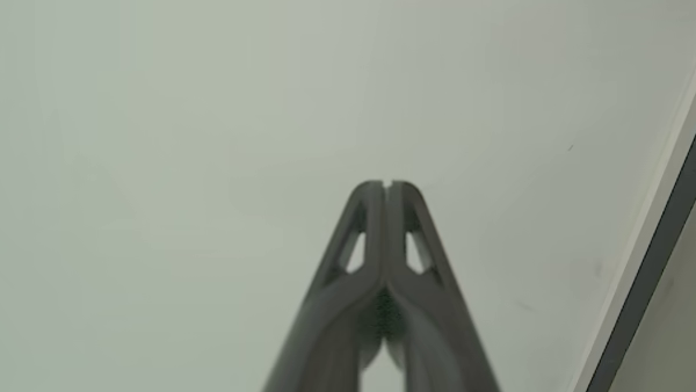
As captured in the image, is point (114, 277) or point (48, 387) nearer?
point (114, 277)

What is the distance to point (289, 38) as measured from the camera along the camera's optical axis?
0.610 metres

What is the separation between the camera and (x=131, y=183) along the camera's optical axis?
718 mm

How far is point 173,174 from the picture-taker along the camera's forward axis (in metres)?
0.709

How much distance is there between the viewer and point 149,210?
0.739 m

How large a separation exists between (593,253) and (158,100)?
59.7 cm

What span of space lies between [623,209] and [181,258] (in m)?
0.594

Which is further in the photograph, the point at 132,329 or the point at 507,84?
the point at 132,329

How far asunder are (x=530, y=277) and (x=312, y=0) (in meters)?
0.480

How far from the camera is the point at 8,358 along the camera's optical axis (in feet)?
2.920

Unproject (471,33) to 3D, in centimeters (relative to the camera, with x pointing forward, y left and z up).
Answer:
(60.1, -13.4, 17.9)

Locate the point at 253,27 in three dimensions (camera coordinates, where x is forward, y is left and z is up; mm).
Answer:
(604, 103, 182)

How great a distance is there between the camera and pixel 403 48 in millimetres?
612

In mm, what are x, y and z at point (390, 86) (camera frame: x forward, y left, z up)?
(637, -47, 126)

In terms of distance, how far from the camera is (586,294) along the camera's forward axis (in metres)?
0.801

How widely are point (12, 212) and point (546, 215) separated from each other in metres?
0.688

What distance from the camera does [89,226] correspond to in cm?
75.6

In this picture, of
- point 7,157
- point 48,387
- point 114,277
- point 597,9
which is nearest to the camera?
point 597,9

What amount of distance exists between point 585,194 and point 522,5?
0.881 feet

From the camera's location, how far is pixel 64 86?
25.55 inches

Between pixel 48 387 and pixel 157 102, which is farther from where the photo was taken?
pixel 48 387

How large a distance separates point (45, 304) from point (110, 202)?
0.705 feet

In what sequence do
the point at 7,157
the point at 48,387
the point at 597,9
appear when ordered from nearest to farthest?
the point at 597,9, the point at 7,157, the point at 48,387
